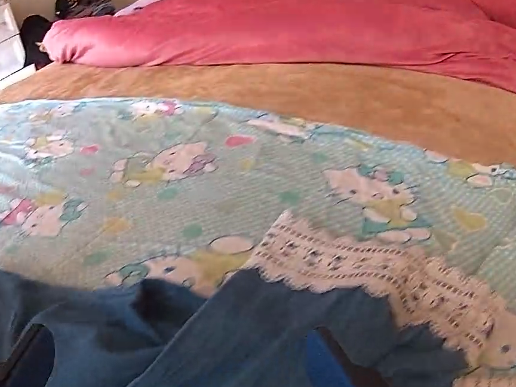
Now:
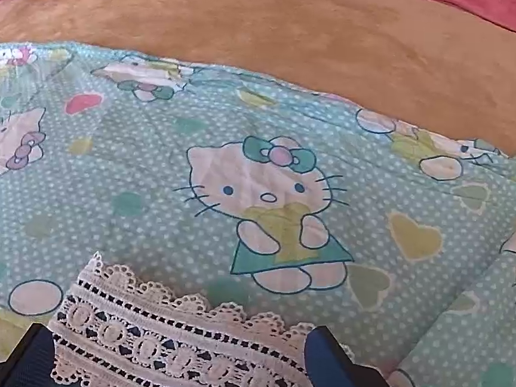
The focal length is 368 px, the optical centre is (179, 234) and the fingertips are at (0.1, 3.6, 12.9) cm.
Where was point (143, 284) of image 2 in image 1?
[314, 232]
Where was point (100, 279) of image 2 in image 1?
[290, 224]
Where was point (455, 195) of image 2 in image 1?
[490, 195]
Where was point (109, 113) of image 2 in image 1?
[263, 147]
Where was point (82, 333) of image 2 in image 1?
[280, 254]
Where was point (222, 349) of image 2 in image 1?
[373, 256]
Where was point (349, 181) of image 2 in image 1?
[424, 188]
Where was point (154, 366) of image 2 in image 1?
[331, 270]
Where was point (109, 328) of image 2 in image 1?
[298, 252]
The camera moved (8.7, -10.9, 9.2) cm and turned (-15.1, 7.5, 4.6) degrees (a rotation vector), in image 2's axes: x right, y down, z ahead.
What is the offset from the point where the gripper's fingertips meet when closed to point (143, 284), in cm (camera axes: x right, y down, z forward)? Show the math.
In image 1: (314, 232)
Lens distortion: small
With the camera's turn undone = (314, 232) rotated by (15.1, -7.5, -4.6) degrees = (261, 125)
Shift in y = 125 - 284 = -159 px
Pixels from centre = 125 - 234 = -109 px
Depth = (focal length · move down - pixels from centre · move ahead) / shift = (368 · (-10.9) - (-109) · 9.2) / (-159) = (-4011.2 - (-1002.8)) / (-159) = -3008.4 / (-159) = 18.9 cm
Right of the camera = (x - centre x) · depth / focal length = (143 - 179) · 18.9 / 368 = -1.8 cm
Down from the camera = (y - centre y) · depth / focal length = (284 - 234) · 18.9 / 368 = 2.6 cm
Offset = (right, down, depth) - fingertips = (-1.8, 2.6, 18.9) - (0.1, 3.6, 12.9) = (-1.9, -1.0, 6.0) cm
Between the fingers? no
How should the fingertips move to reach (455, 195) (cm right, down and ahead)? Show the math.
In image 1: (490, 195)
Lens distortion: too large to triangulate
Depth by eye ≈ 18.8 cm
Right of the camera ≈ 18.0 cm
Down from the camera ≈ -2.5 cm
Offset = (right, down, depth) - fingertips = (18.0, -2.5, 18.8) - (0.1, 3.6, 12.9) = (17.9, -6.1, 5.9) cm
Between the fingers? no
